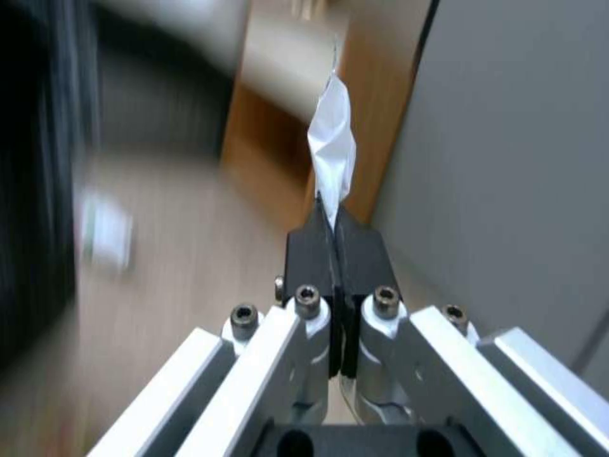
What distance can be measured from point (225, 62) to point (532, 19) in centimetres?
79.4

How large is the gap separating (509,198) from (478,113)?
0.560ft

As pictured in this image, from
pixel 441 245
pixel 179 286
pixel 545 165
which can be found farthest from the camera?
pixel 441 245

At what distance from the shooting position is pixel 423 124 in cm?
84.5

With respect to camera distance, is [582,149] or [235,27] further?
[235,27]

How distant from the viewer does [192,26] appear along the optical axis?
837 millimetres

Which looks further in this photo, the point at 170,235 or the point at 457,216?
the point at 457,216

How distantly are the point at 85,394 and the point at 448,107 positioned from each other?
85.4 centimetres

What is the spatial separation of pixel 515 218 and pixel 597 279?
16.7 cm

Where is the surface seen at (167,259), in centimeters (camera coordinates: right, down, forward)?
(-25.4, 4.2, 56.8)

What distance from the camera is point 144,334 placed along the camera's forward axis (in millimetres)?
421

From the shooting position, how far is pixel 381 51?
0.716 metres

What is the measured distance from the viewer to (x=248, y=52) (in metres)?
0.885

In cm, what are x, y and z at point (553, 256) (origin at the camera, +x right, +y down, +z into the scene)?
(53.9, 4.5, 65.7)

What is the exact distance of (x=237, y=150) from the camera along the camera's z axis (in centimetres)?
96.8

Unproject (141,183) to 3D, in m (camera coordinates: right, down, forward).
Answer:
(-0.391, -0.081, 0.733)

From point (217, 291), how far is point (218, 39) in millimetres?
585

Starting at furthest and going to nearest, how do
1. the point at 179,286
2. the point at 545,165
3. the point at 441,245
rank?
the point at 441,245 → the point at 545,165 → the point at 179,286

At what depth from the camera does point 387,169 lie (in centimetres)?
92.8

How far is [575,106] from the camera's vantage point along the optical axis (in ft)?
2.025

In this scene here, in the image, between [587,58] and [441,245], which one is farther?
[441,245]

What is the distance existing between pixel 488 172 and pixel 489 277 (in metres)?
0.193

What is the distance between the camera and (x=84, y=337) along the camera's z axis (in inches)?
15.26
